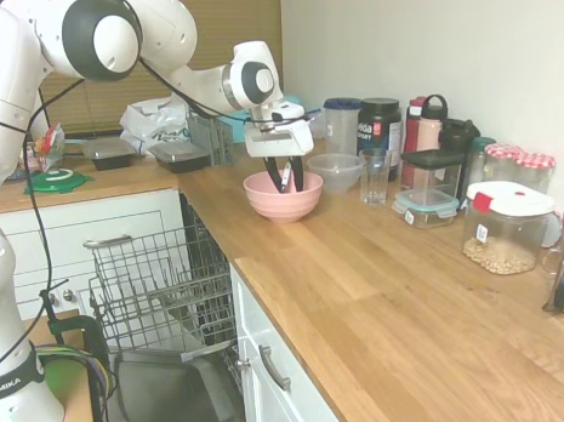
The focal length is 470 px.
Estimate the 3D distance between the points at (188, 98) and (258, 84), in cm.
15.2
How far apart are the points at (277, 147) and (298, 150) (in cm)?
7.0
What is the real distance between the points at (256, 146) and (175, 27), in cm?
43.2
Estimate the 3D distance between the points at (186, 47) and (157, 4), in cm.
7.8
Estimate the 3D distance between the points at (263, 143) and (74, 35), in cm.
58.0
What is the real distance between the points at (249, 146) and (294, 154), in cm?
14.6
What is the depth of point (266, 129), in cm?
108.4
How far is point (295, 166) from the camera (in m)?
1.109
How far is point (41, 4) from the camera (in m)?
0.586
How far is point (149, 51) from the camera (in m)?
0.749
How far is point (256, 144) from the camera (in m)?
1.148
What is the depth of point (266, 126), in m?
1.077
